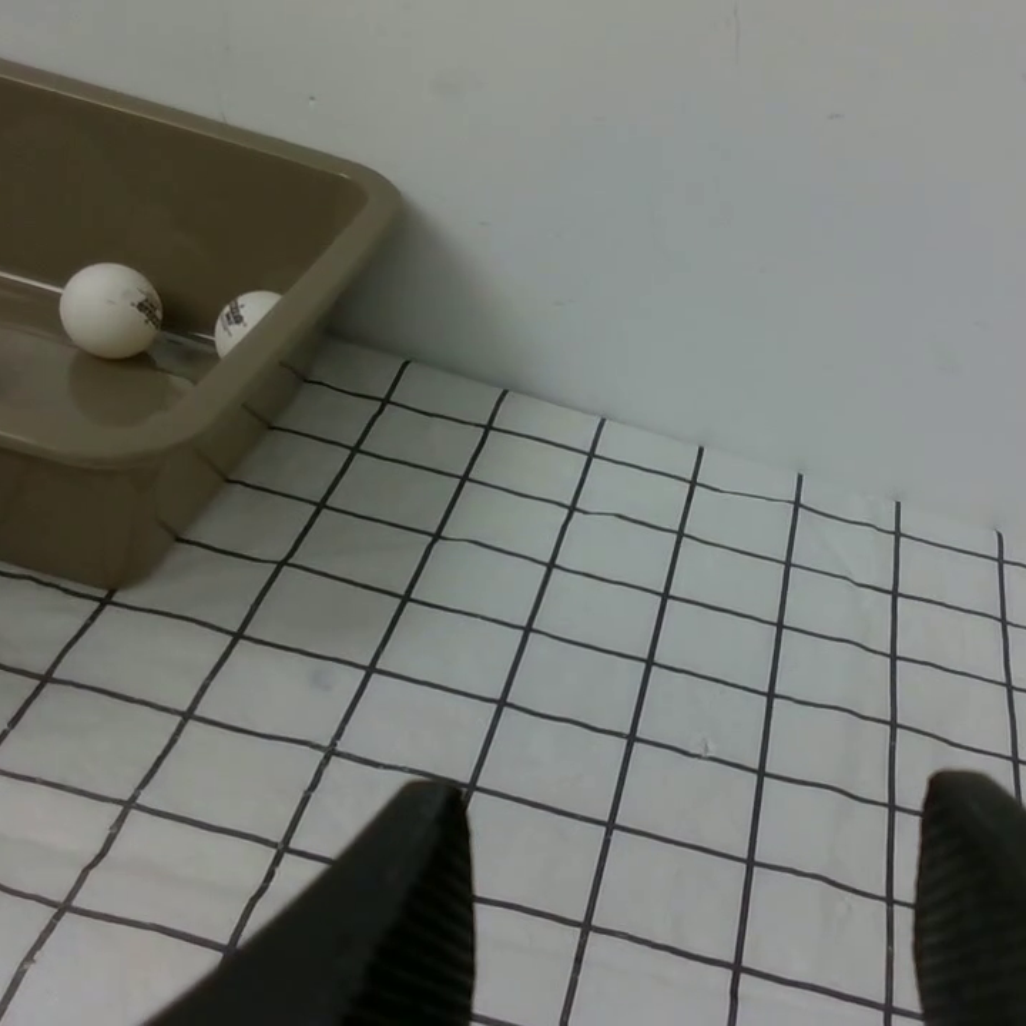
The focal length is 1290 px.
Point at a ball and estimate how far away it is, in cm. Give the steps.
Position in the image: (111, 311)
Endpoints: (111, 264), (111, 358)
Span in the image = 358 - 264 = 94 px
Physical span ≈ 3.9 cm
Distance from the camera = focal length * physical span / span in the image = 1290 * 3.9 / 94 = 53.5 cm
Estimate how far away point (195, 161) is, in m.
0.543
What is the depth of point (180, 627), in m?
0.452
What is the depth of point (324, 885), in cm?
9.5
